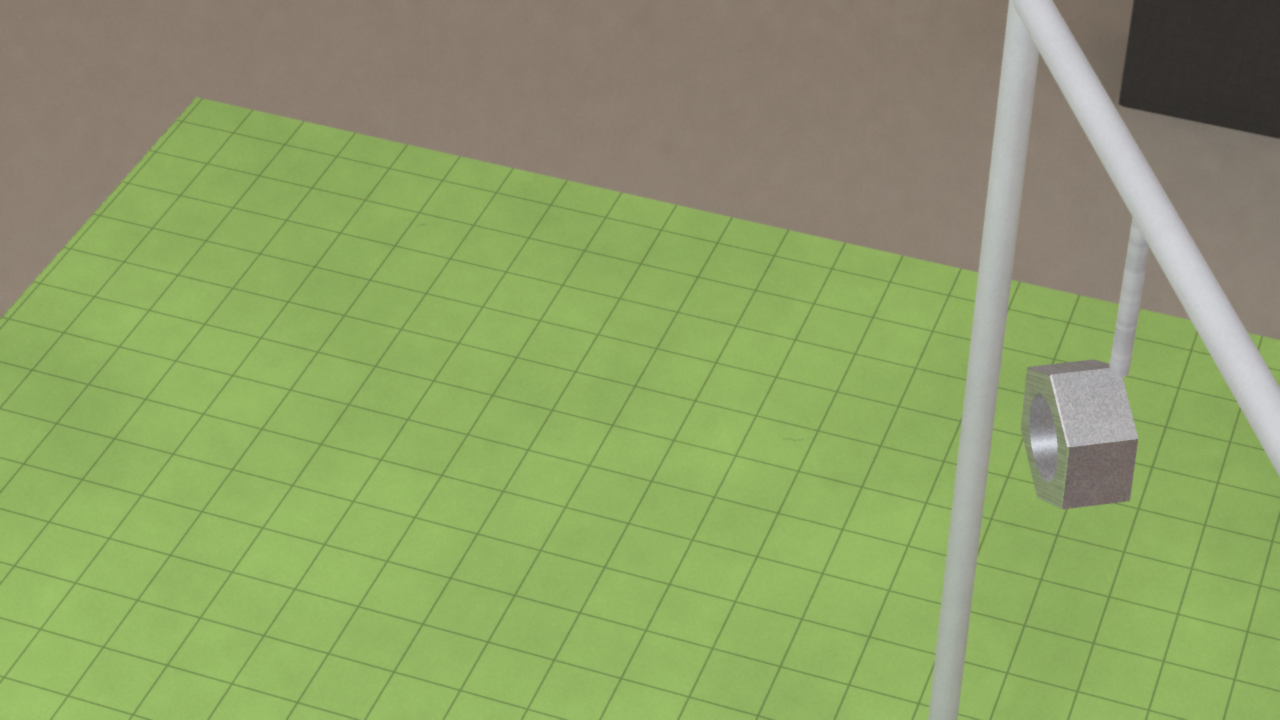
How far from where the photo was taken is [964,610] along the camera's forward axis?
645 mm

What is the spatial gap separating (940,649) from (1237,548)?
0.707ft

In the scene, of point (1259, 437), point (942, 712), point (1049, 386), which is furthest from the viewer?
point (942, 712)

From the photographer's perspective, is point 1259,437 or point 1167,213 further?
point 1167,213

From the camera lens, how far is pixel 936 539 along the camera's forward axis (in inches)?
33.10

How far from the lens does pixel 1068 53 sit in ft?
1.702

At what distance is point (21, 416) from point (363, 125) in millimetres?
1508

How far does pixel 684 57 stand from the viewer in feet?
8.073

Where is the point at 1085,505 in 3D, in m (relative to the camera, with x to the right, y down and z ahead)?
(0.084, 0.027, 0.514)

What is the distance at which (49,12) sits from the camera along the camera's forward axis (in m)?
2.507

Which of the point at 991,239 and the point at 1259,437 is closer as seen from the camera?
the point at 1259,437

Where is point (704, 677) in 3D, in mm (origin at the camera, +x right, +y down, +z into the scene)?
(19, 92, 794)

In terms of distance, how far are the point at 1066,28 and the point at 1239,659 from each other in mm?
328

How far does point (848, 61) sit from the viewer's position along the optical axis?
2458mm

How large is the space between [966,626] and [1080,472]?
147 millimetres

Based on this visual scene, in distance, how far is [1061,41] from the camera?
0.522 meters

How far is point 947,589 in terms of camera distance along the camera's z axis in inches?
25.29

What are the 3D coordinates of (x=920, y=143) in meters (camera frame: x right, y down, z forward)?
(0.242, -0.187, 2.360)

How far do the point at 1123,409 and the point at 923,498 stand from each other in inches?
13.68

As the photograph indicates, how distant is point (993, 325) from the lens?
0.590 m

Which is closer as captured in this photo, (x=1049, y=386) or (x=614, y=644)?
(x=1049, y=386)

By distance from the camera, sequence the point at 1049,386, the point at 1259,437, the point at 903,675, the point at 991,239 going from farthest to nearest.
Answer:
the point at 903,675
the point at 991,239
the point at 1049,386
the point at 1259,437

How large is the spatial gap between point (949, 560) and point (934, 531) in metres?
0.208
